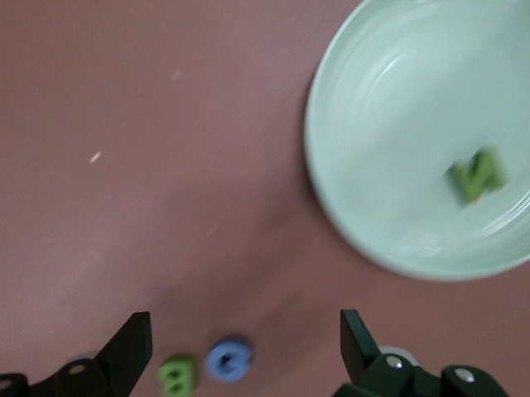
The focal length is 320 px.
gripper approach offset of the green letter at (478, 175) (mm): 63
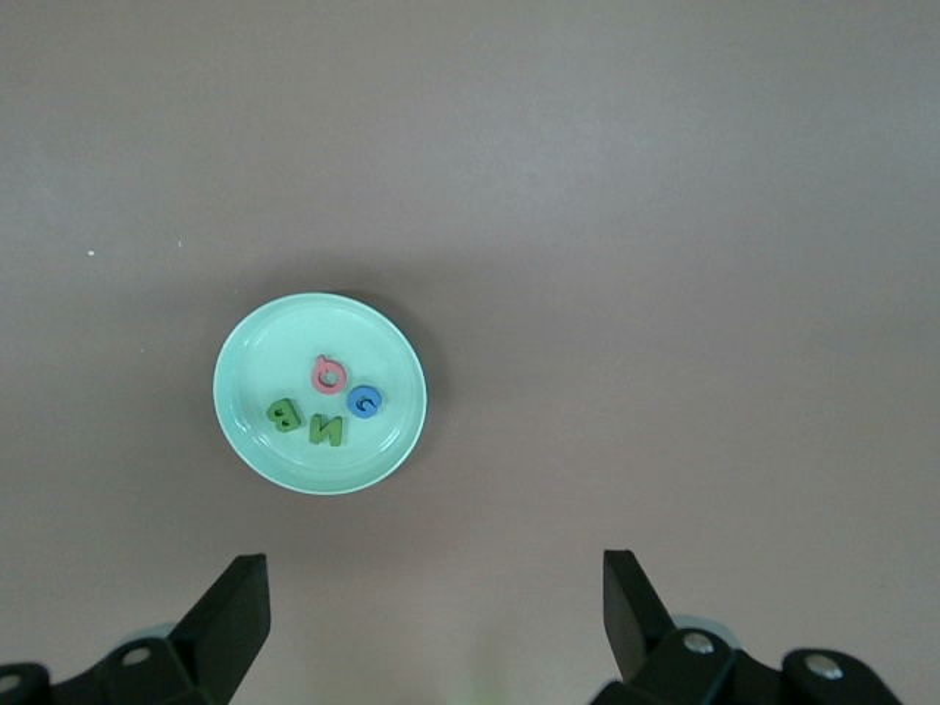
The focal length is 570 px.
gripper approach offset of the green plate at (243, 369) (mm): 377
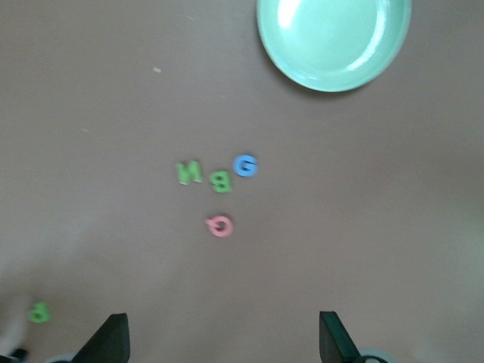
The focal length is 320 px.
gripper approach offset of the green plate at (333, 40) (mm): 309
